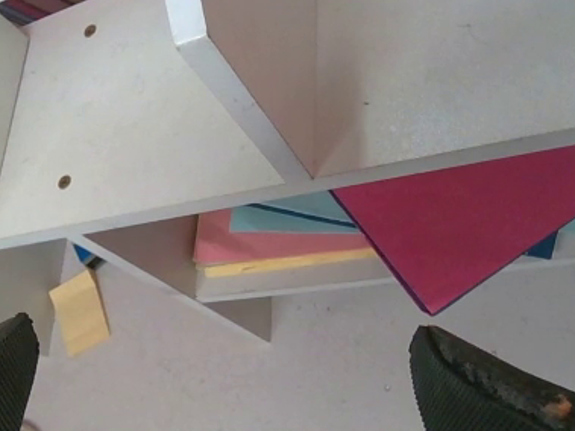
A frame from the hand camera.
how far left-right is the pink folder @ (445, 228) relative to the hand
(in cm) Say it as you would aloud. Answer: Twelve centimetres right.
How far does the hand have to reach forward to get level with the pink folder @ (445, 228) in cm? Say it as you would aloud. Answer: Fourteen centimetres.
